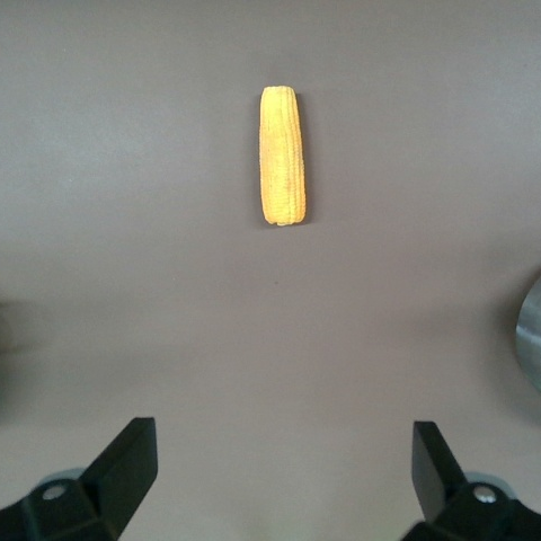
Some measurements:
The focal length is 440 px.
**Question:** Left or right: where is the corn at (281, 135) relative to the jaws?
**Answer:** Looks like left.

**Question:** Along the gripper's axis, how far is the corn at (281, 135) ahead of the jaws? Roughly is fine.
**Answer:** Something like 34 centimetres.

